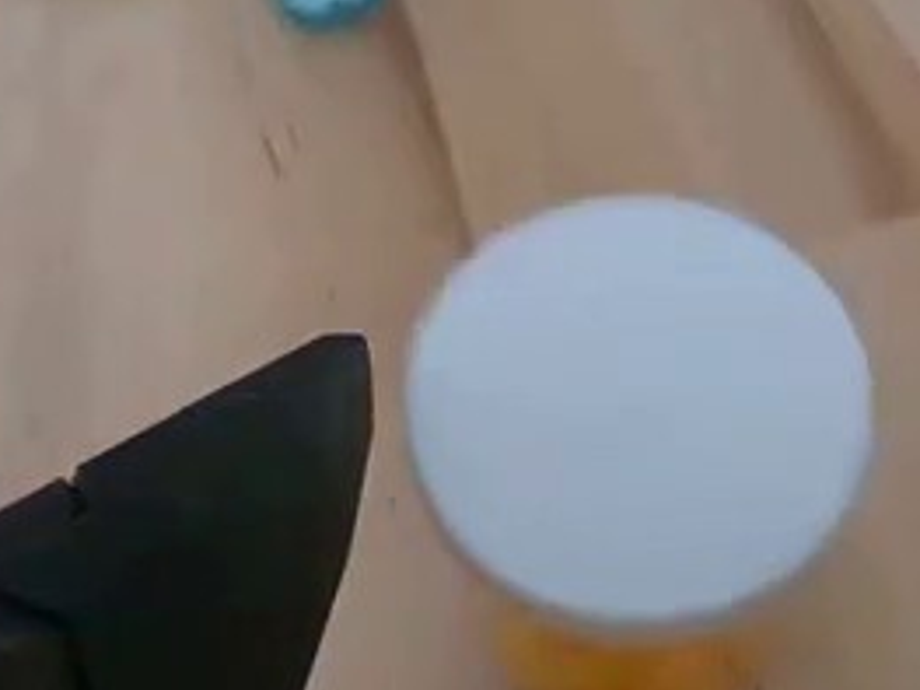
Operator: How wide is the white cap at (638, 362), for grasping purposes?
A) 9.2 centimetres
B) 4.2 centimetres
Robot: B) 4.2 centimetres
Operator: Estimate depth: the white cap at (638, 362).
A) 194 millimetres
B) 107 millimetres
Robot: B) 107 millimetres
